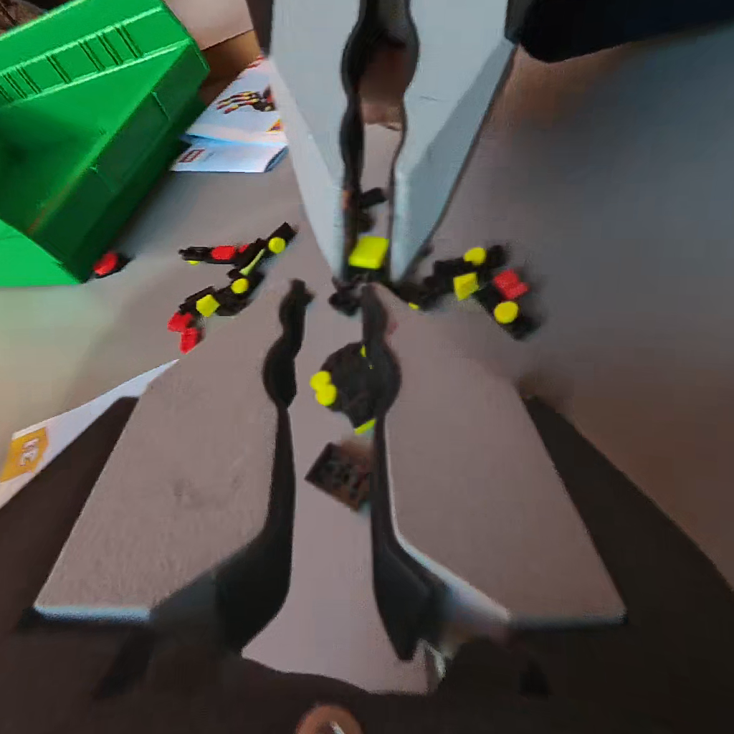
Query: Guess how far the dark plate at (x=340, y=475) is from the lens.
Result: 20.2 centimetres or so.
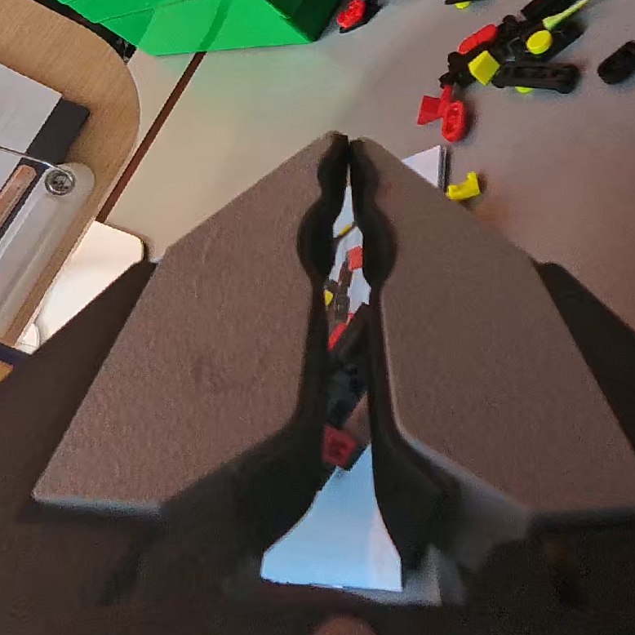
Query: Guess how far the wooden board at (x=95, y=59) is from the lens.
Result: 29.9 centimetres or so.
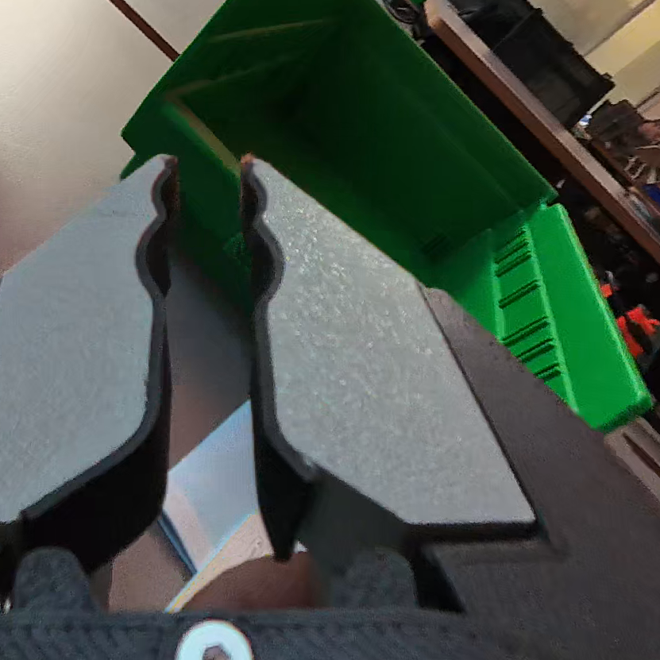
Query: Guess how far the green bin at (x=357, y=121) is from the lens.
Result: 48.8 centimetres or so.
